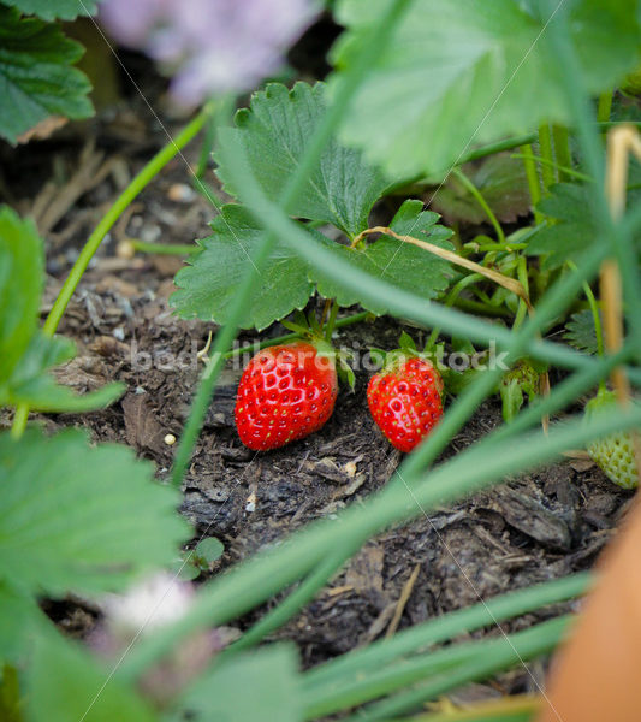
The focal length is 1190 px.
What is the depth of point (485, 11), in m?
0.242
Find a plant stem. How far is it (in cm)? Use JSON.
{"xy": [102, 231], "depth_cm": 31.3}
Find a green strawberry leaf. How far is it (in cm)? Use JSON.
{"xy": [286, 149], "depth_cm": 30.6}
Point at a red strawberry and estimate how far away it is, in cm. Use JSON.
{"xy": [285, 394], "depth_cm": 29.4}
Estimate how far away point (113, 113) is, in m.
0.418
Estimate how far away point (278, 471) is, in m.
0.302
